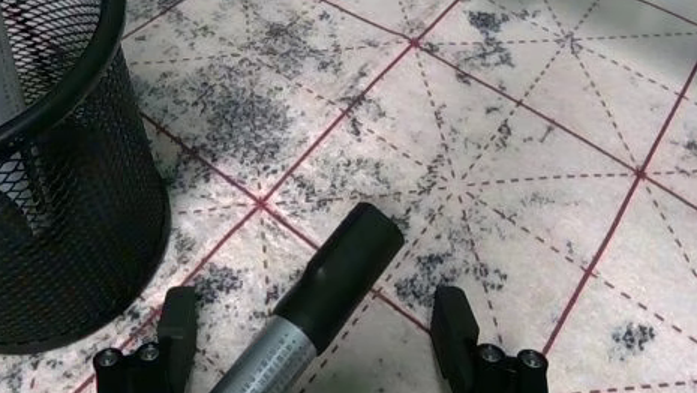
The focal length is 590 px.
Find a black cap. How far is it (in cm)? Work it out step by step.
Pixel: (345, 267)
Edge pixels: (300, 328), (384, 215)
Span in the image = √((384 - 300)² + (328 - 215)²) = 141 px
Actual span ≈ 4.4 cm
Depth = focal length × actual span / span in the image = 590 × 4.4 / 141 = 18.4 cm
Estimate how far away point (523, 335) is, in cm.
17.8
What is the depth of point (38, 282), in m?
0.147
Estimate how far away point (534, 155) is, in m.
0.217
